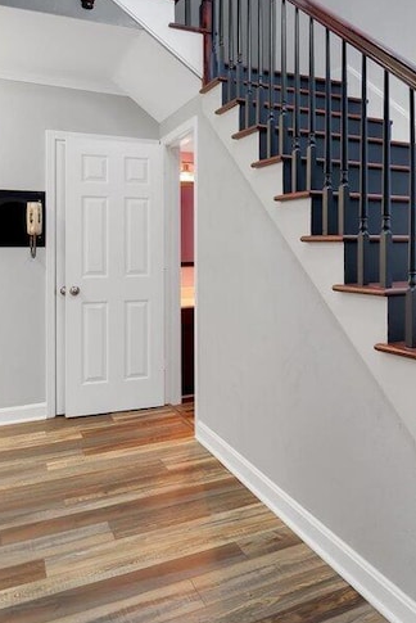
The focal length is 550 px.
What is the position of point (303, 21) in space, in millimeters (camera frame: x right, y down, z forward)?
(748, -2289, 4023)

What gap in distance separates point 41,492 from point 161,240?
1919mm

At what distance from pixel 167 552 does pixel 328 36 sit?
2.19 metres

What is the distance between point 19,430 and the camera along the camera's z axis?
13.1 feet

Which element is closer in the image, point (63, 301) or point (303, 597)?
point (303, 597)

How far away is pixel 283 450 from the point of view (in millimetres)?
2648

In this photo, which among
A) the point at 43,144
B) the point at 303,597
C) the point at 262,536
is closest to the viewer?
the point at 303,597

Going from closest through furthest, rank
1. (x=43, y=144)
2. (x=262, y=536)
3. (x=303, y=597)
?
(x=303, y=597), (x=262, y=536), (x=43, y=144)

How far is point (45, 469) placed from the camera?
132 inches

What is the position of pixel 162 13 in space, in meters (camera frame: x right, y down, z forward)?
(-0.26, -1.69, 2.99)

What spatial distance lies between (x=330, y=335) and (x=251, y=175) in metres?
0.92

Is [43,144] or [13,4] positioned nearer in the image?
[13,4]

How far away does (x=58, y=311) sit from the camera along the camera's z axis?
13.6 feet

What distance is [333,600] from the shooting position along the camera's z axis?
2.08 m

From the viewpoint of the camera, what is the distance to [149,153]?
4130mm

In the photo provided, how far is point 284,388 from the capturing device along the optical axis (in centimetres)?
259

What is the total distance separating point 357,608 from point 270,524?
2.04 ft

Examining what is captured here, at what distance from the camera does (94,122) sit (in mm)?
4019

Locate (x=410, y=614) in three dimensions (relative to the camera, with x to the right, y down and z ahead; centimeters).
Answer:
(68, 98, 188)

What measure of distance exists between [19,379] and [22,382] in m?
0.03

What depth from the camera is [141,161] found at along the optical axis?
4122mm

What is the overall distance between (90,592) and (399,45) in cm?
326
